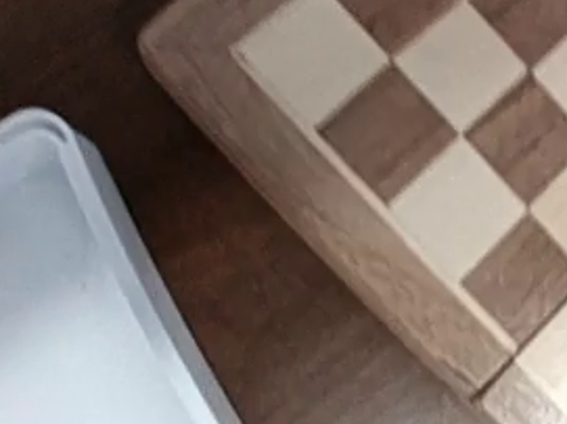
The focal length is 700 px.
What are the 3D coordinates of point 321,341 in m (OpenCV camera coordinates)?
(0.011, 0.041, 0.219)

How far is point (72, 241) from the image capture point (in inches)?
8.40

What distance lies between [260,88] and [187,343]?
0.075 metres

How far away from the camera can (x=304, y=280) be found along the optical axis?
220 mm

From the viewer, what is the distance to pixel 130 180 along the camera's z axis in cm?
21.8

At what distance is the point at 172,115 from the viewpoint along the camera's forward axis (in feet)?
0.720

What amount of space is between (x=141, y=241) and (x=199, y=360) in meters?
0.040

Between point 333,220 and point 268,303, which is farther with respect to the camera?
point 268,303

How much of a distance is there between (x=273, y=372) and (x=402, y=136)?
84mm

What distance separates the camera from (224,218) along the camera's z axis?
219 mm

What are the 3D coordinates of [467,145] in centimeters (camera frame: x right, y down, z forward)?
(5.3, -2.0, 19.9)

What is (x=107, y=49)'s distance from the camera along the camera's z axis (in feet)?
0.718

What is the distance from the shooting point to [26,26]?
218mm

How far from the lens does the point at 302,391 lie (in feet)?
0.716

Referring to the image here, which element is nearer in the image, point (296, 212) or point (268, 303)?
point (296, 212)

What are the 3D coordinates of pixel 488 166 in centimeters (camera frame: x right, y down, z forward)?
(5.9, -1.4, 19.9)

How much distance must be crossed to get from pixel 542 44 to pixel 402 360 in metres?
0.109

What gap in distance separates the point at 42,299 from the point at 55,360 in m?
0.019

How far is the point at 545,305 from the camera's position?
198mm
